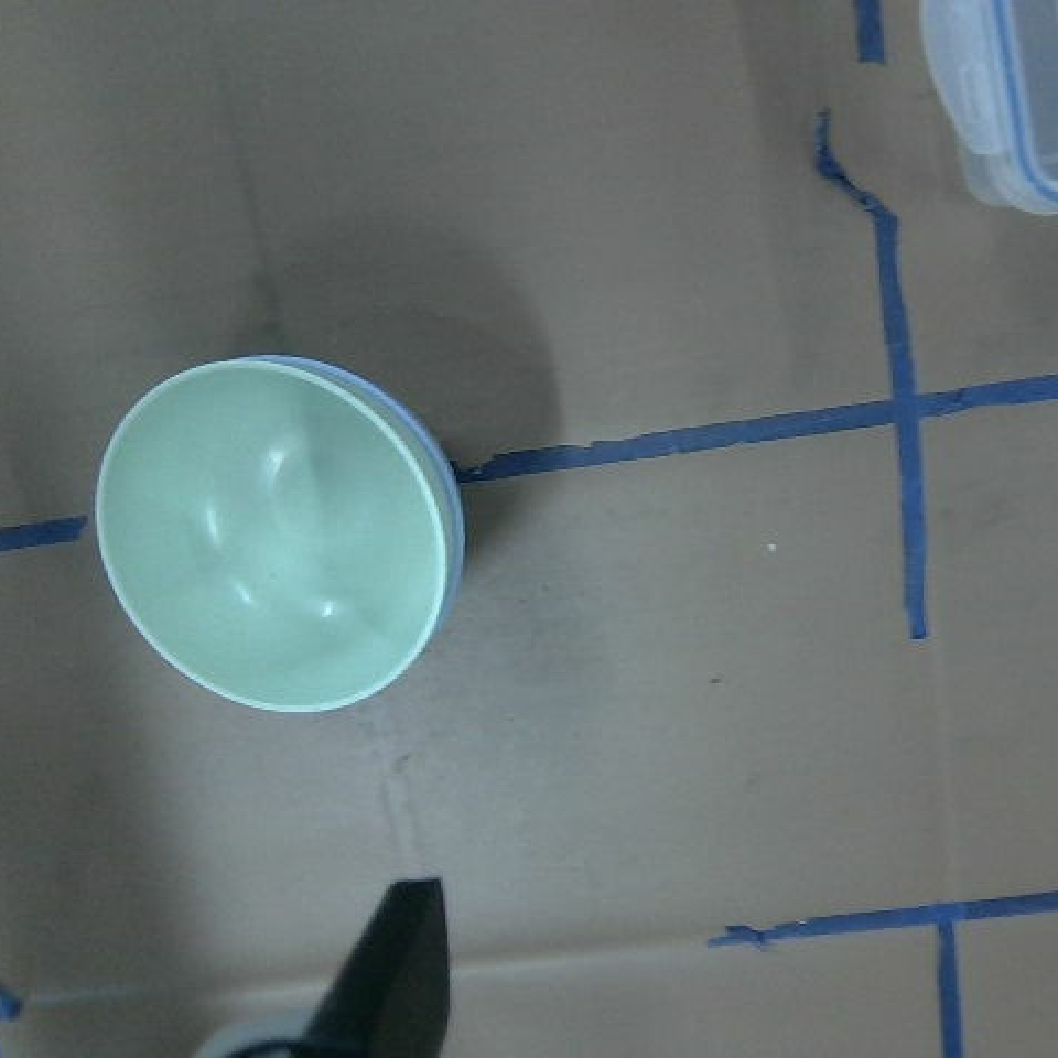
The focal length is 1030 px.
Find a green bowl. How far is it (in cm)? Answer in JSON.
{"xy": [278, 508], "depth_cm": 43.0}
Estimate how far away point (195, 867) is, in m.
0.481
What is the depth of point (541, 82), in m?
0.393
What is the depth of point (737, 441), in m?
0.424
